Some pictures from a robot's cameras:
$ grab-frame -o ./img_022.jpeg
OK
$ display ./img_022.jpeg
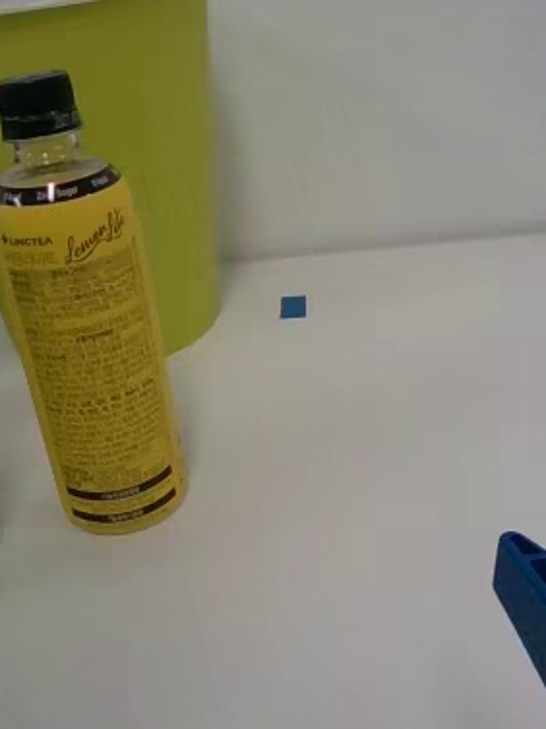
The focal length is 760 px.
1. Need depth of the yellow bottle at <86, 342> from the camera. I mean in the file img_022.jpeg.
30.9 cm
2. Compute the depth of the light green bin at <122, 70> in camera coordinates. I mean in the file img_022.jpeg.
41.2 cm
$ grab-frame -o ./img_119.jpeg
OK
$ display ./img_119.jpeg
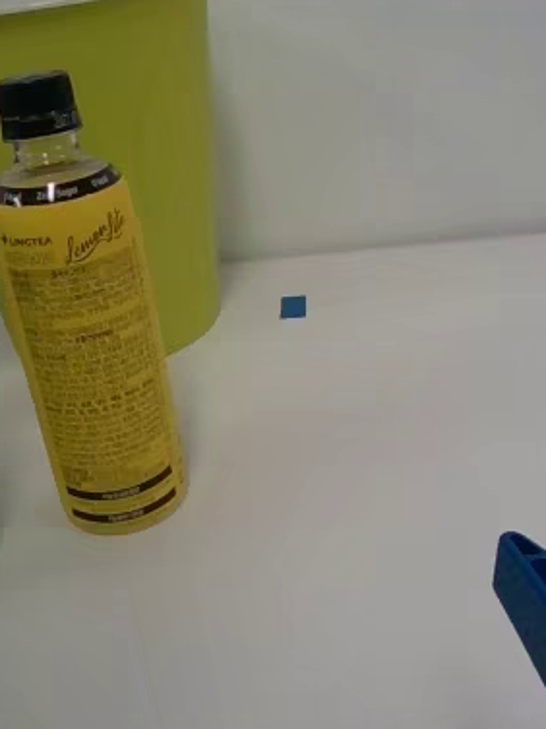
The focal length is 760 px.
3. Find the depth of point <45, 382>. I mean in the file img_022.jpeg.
32.2 cm
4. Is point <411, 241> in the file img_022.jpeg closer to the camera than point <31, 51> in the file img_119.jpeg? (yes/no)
no
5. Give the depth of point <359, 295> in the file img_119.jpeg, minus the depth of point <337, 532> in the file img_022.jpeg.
22.6 cm
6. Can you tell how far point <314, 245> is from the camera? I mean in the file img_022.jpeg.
66.6 cm
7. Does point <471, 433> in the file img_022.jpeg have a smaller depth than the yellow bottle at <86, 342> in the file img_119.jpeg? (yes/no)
no
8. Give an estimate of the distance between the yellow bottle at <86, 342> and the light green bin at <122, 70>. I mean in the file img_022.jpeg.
18.6 cm
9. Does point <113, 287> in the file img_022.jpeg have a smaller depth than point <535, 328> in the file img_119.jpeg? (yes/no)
yes
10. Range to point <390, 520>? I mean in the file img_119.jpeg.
35.8 cm
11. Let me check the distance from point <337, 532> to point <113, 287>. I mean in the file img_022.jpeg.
15.1 cm
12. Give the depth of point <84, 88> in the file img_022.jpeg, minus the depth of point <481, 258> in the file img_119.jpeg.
-21.3 cm
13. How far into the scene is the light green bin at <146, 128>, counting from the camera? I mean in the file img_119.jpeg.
43.9 cm
